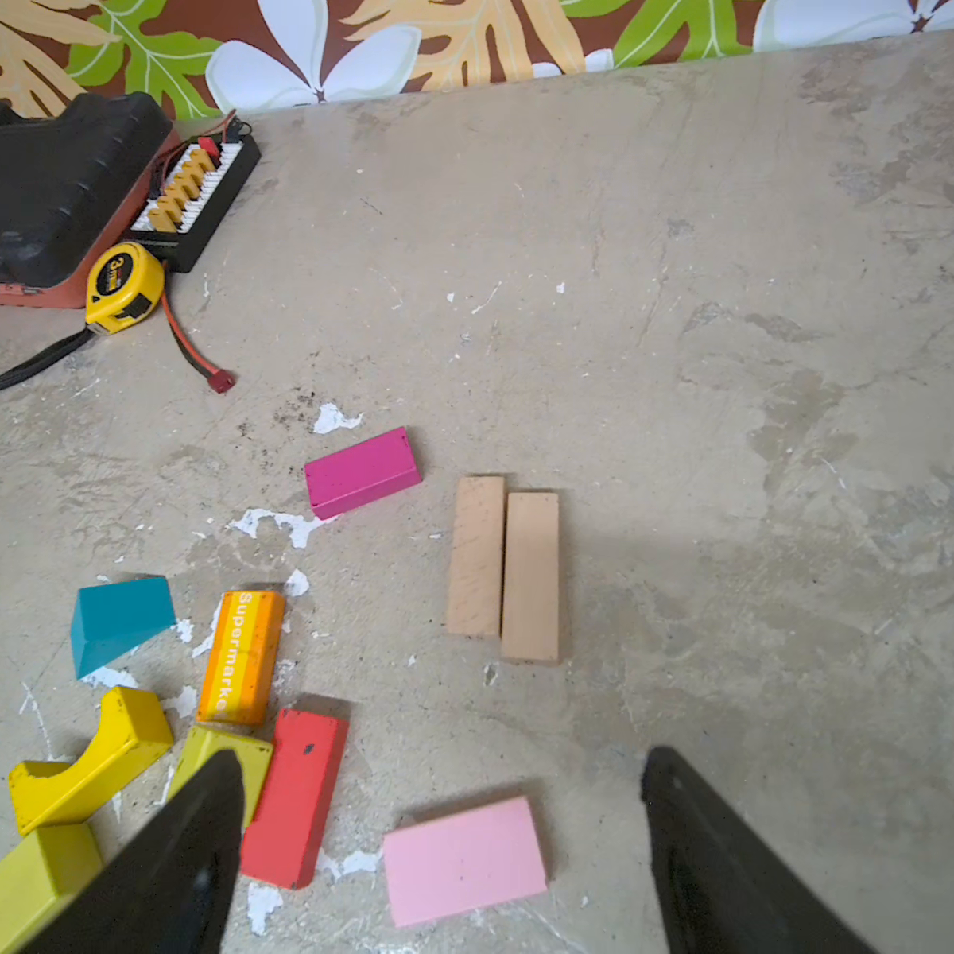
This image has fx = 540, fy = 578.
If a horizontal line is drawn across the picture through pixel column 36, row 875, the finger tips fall above it.
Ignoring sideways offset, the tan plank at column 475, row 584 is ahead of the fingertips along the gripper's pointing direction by 0.14 m.
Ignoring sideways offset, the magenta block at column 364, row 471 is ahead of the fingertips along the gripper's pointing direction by 0.20 m.
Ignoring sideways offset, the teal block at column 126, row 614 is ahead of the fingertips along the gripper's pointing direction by 0.16 m.
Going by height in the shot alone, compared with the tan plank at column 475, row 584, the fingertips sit lower.
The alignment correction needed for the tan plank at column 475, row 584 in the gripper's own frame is 0.02 m to the right and 0.07 m down.
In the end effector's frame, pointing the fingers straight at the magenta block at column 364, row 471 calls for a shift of 0.04 m to the left and 0.04 m down.
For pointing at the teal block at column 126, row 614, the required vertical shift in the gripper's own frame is down.
